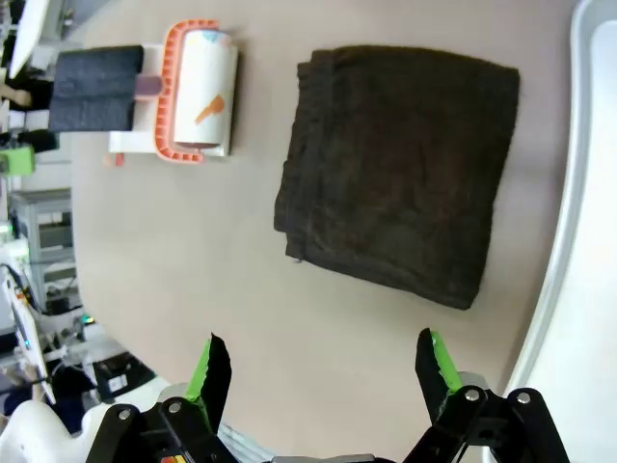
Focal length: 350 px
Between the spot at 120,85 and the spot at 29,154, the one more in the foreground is the spot at 29,154.
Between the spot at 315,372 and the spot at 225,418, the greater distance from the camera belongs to the spot at 225,418.
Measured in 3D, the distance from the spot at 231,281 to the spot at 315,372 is 12.5 centimeters.
